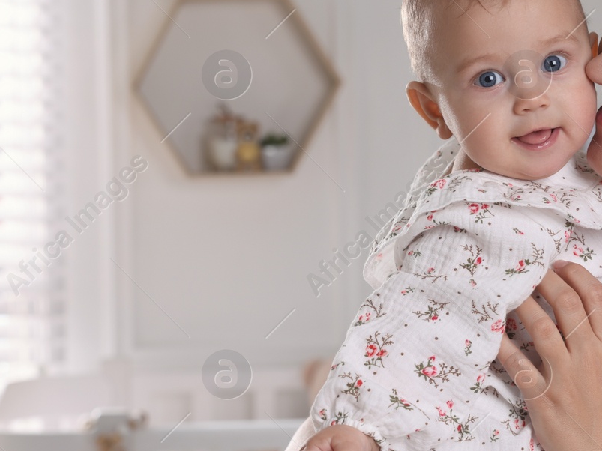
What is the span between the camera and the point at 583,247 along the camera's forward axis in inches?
41.1

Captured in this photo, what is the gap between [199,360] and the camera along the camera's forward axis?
9.79ft

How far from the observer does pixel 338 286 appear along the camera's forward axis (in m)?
2.96

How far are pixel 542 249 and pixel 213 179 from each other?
2.09 meters

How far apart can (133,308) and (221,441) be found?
1232 millimetres

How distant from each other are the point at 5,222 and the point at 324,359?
3.51 ft

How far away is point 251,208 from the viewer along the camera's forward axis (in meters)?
2.99

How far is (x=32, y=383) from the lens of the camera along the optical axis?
9.08ft

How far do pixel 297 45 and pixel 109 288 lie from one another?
3.22 feet

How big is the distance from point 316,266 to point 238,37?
0.77 m

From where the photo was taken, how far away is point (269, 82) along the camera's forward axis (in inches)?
116

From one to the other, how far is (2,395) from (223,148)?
96cm

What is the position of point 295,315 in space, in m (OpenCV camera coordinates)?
(-0.02, 0.29, 2.98)

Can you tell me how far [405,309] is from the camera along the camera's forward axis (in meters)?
0.97

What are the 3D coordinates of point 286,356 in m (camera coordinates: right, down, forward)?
(-0.04, 0.42, 2.97)

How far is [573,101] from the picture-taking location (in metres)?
0.98

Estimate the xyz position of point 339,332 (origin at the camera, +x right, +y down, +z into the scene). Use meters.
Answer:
(0.13, 0.35, 3.00)

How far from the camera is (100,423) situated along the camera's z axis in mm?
1845
